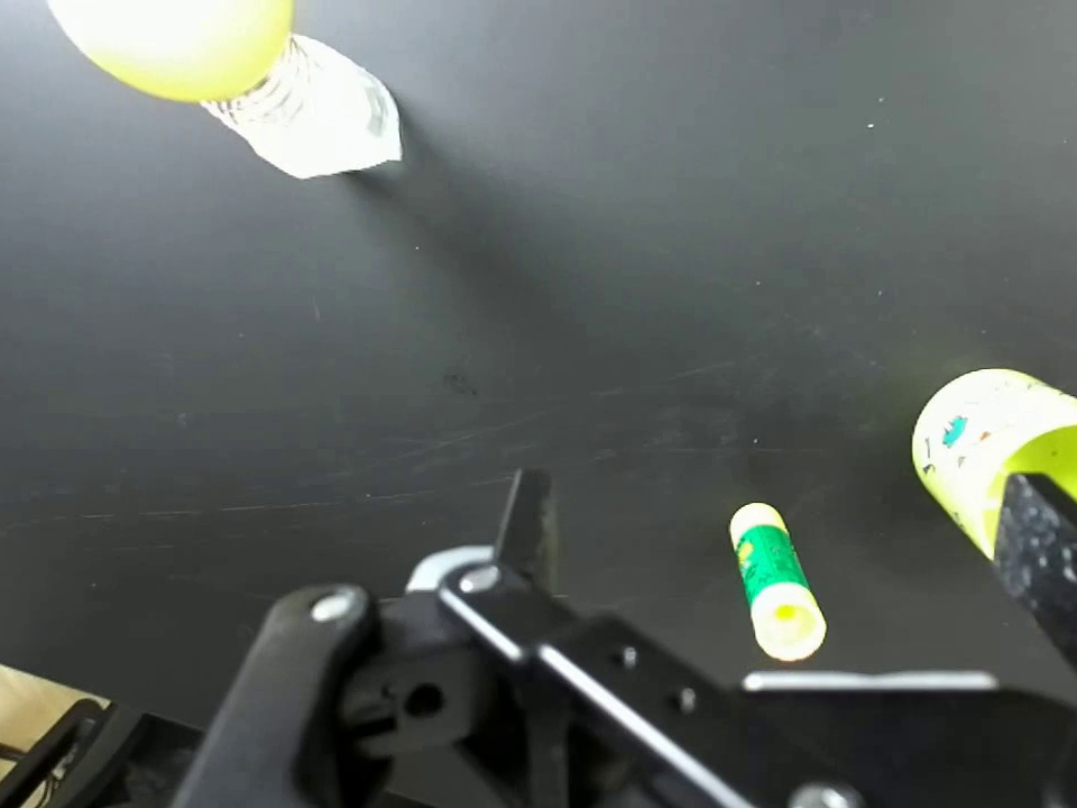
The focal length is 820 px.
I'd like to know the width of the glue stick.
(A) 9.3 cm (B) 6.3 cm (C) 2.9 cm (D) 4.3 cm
C
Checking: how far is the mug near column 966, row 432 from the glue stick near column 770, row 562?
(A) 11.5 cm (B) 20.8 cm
A
